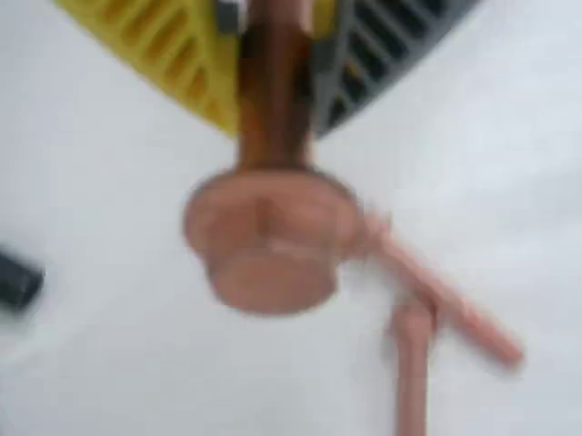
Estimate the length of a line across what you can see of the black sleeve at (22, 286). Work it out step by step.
Real size ~ 4.0 cm
Edges: (22, 258), (22, 312)
Size in pixels = 312 - 258 = 54 px
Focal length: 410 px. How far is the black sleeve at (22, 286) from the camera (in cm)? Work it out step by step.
Distance = focal length * real size / size in pixels = 410 * 4.0 / 54 = 30.4 cm
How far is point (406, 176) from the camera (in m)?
0.301
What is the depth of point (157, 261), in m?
0.307
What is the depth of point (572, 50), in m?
0.300
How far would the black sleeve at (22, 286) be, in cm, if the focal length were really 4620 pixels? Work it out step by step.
Distance = focal length * real size / size in pixels = 4620 * 4.0 / 54 = 342.2 cm
